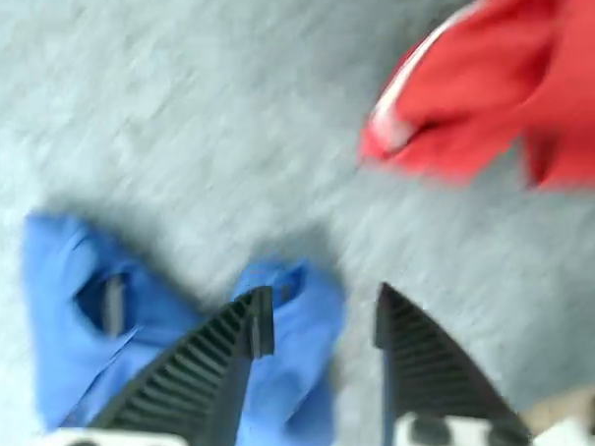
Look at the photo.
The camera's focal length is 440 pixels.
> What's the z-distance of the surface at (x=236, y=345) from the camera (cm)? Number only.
10.6
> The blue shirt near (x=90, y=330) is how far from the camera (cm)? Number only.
19.7
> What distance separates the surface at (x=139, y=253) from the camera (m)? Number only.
0.250
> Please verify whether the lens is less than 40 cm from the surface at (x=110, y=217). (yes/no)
Yes
